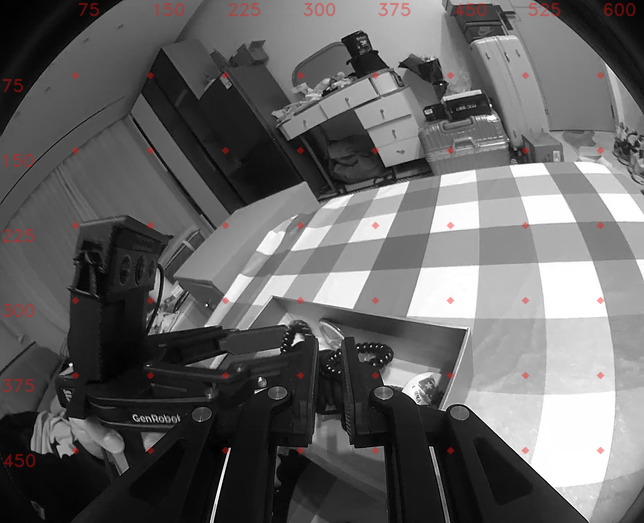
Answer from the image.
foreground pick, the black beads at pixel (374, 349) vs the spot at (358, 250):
black beads at pixel (374, 349)
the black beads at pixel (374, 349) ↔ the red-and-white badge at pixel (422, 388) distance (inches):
1.8
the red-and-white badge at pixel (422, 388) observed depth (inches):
5.7
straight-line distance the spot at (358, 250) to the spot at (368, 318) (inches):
7.5
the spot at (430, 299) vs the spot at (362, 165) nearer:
spot at (430, 299)
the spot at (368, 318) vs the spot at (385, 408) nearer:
spot at (385, 408)
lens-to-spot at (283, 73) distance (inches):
62.8
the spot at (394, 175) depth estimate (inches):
62.9
